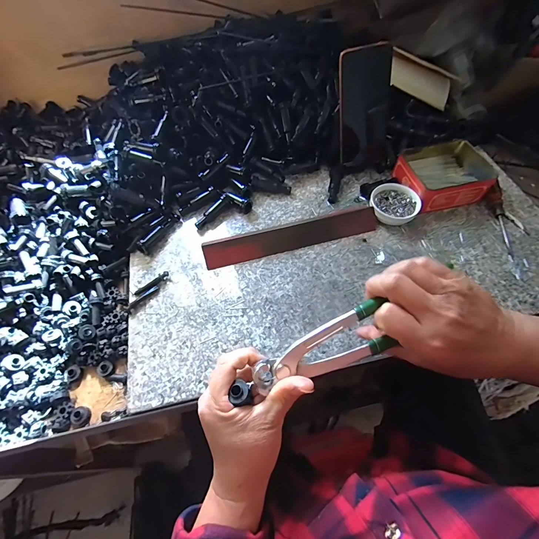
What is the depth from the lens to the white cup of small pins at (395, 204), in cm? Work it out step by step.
Edge pixels: (369, 203), (422, 203)
Physical span across the line of sight ~ 8.1 cm
Span in the image = 422 - 369 = 53 px
Focal length ~ 300 px
Distance from the camera = focal length * physical span / span in the image = 300 * 8.1 / 53 = 45.8 cm
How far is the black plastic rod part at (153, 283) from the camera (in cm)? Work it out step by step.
Edge pixels: (134, 295), (168, 273)
Physical span across the line of sight ~ 5.6 cm
Span in the image = sqrt((168 - 134)**2 + (295 - 273)**2) = 40 px
Distance from the camera = focal length * physical span / span in the image = 300 * 5.6 / 40 = 42.0 cm
